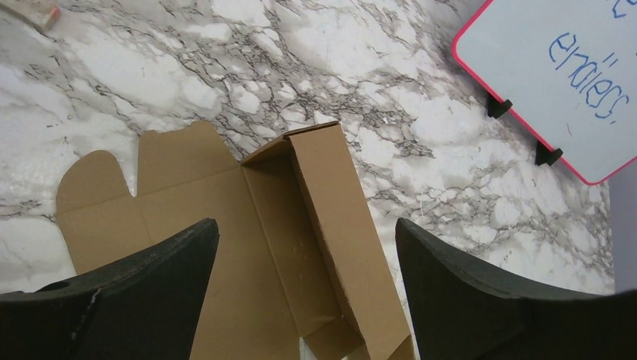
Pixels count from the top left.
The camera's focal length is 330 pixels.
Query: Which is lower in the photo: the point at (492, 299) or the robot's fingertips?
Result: The point at (492, 299).
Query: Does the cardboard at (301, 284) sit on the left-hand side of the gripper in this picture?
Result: Yes.
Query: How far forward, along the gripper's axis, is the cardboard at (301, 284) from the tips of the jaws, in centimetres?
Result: 4.7
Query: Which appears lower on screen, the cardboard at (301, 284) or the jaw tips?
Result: The cardboard at (301, 284).
